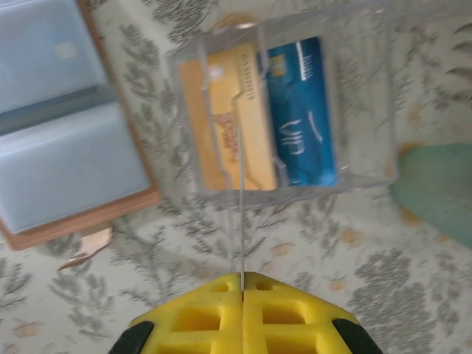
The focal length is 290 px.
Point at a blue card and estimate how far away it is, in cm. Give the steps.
Position in the image: (302, 118)
Opposite edges: (291, 43), (308, 185)
Span in pixels = √((308 - 291)² + (185 - 43)²) = 143 px
True span ≈ 8.4 cm
Depth = focal length · true span / span in pixels = 290 · 8.4 / 143 = 17.0 cm
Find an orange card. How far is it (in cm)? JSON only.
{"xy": [221, 133], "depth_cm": 18.4}
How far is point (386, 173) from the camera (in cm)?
24.5
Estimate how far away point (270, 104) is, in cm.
17.7
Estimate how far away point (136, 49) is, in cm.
18.6
